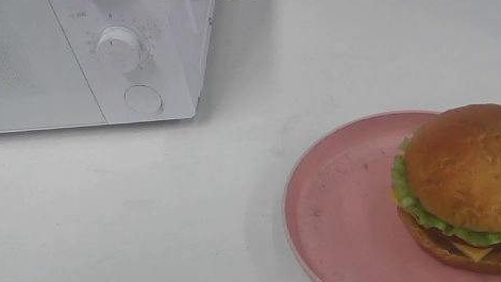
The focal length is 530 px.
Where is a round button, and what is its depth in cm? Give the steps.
Position in the image: (142, 98)
Endpoints: (126, 100), (162, 100)
Span in pixels = 162 - 126 = 36 px
Real span ≈ 3.5 cm
Distance from the camera = focal length · real span / span in pixels = 530 · 3.5 / 36 = 51.5 cm
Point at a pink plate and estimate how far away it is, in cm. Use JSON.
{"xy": [350, 241], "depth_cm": 42.4}
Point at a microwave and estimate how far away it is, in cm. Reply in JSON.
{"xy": [23, 45], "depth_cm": 47.0}
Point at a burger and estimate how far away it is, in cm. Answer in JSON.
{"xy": [482, 183], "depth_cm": 33.5}
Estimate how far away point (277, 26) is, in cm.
63.8
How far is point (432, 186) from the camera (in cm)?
35.4
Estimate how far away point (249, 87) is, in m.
0.573
